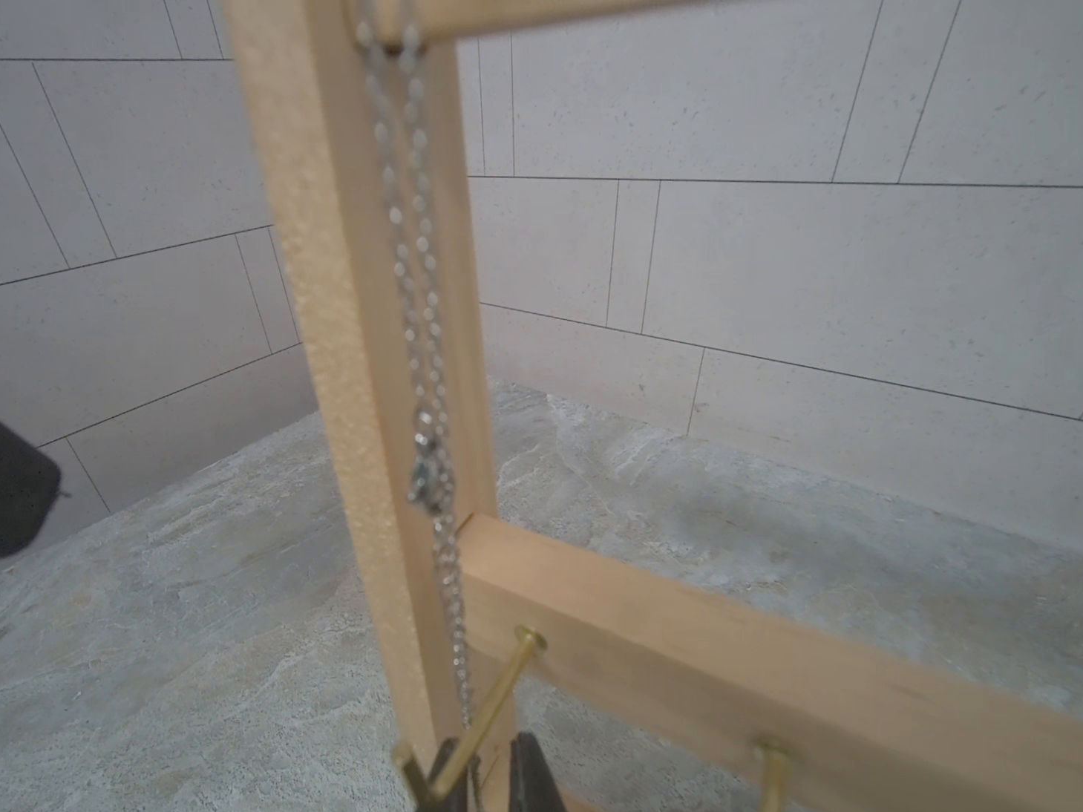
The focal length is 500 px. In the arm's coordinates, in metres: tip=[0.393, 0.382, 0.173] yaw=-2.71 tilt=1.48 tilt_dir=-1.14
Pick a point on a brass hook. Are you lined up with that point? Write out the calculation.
Brass hook: pixel (490, 705)
Spot straight below the gripper: (488, 757)
Error right in the image ≈ 0.001 m
Error up in the image ≈ 0.000 m
Image right, in the arm's axes = (cos(yaw), sin(yaw)) = (cos(-2.71), sin(-2.71)) = (-0.908, -0.418)
Image up, in the arm's axes = (-sin(yaw), cos(yaw)) = (0.418, -0.908)
Move = error right × image right + error up × image up = 0.001 × (-0.908, -0.418) + 0.000 × (0.418, -0.908) = (-0.001, 0.000) m
Target = tip + move = (0.393, 0.382) + (-0.001, 0.000) = (0.392, 0.382) m
Distance to move = √((-0.001)² + 0.000²) = 0.001 m
Lined up (within 0.02 m)? 0.001 < 0.02, so yes
